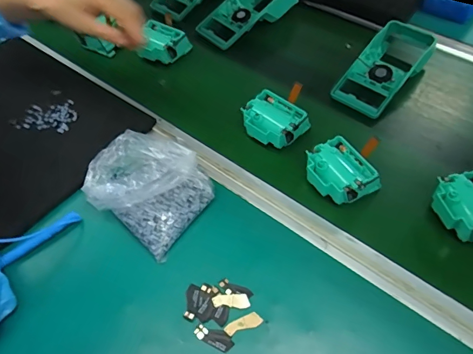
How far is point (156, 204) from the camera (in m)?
0.445
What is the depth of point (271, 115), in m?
0.526
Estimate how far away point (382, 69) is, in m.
0.586
